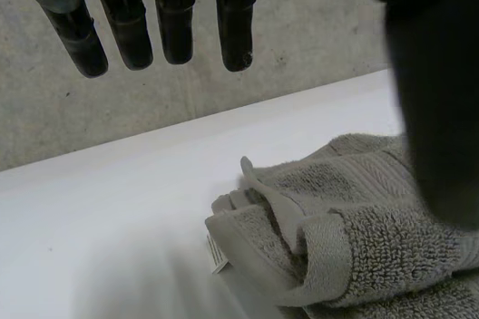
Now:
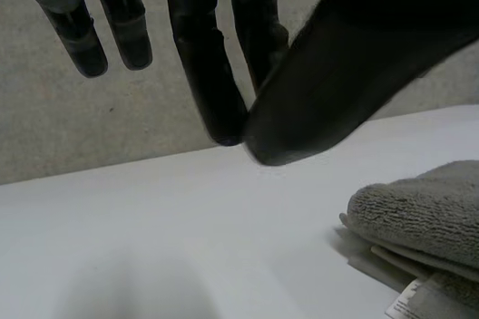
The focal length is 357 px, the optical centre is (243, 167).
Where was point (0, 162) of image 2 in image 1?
out of view
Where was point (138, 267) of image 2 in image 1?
[96, 245]
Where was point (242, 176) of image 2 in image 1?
[205, 148]
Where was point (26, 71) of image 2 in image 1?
out of view
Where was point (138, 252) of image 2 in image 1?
[97, 231]
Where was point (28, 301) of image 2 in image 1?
out of view
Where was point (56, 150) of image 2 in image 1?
[15, 141]
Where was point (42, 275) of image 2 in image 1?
out of view
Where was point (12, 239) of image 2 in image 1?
out of view
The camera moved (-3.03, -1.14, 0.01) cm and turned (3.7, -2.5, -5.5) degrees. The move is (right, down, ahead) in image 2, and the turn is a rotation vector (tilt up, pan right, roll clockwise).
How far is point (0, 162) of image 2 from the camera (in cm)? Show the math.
In image 1: out of view, so can't triangulate
Depth by eye ≈ 59.9 cm
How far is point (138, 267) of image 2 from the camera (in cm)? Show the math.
In image 1: (96, 245)
Lens distortion: small
Without the rotation = (96, 245) rotated by (-3.7, 2.5, 5.5) degrees = (104, 254)
Disparity in x = 104 - 138 = -34 px
Pixels from centre = 104 - 243 = -139 px
Depth = (focal length * move right - pixels from centre * move ahead) / disparity = (357 * (-3.03) - (-139) * 0.01) / (-34) = (-1081.71 - (-1.39)) / (-34) = -1080.32 / (-34) = 31.8 cm
